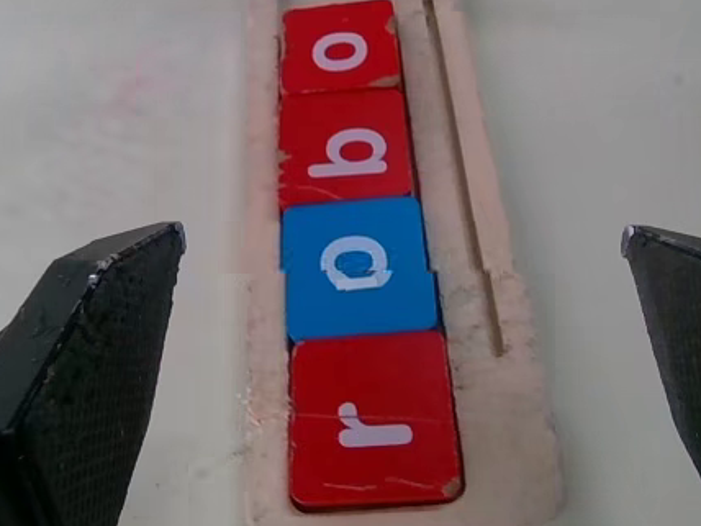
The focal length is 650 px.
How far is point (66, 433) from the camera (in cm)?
6.5
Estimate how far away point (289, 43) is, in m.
0.179
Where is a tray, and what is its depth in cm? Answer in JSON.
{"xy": [529, 457], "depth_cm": 12.2}
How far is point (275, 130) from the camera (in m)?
0.169
